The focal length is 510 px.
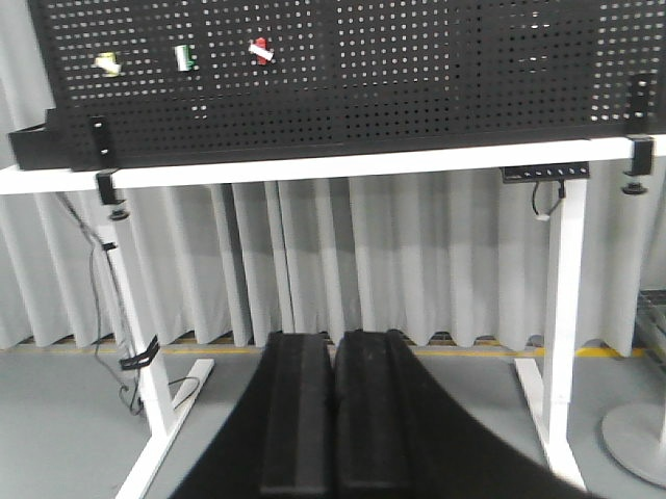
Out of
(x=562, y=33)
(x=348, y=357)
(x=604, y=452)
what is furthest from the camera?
(x=604, y=452)

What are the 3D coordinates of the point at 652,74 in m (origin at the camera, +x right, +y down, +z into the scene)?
(0.476, -0.236, 0.770)

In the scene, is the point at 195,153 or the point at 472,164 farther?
the point at 195,153

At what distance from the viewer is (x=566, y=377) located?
121.9 cm

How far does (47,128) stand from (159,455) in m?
0.90

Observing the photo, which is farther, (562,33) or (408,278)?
(408,278)

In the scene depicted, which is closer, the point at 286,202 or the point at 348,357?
the point at 348,357

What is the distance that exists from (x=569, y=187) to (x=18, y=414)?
5.586ft

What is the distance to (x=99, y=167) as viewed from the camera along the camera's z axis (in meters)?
0.92

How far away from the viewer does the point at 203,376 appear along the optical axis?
1.69 metres

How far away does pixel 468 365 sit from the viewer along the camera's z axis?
165.8 centimetres

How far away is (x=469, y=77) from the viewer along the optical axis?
2.626 ft

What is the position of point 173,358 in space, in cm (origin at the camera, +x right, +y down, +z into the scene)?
(-56.4, 44.6, 184.0)

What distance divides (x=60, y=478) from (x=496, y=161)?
1340 mm

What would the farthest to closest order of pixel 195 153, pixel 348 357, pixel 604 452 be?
pixel 604 452
pixel 195 153
pixel 348 357

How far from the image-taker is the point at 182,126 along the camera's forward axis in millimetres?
871

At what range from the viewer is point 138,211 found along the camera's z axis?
1.71 metres

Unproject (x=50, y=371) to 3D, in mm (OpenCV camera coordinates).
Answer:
(-990, 489, 1830)

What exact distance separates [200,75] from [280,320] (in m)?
1.11

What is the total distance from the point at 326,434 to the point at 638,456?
1.47 metres

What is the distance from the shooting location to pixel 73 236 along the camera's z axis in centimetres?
179.5

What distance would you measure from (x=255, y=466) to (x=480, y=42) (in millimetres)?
813

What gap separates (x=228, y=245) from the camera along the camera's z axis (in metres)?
1.68
